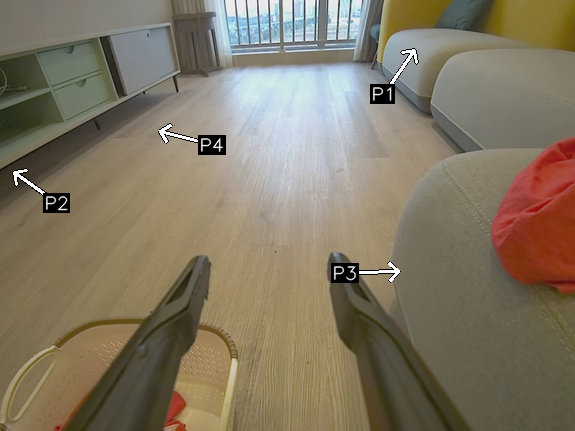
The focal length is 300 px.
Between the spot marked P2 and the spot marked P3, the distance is 5.9 feet.
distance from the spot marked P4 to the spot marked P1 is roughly 5.3 feet
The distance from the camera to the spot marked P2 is 4.5 feet.
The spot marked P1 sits 6.1 feet from the camera.
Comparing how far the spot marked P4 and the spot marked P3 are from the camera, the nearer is the spot marked P3.
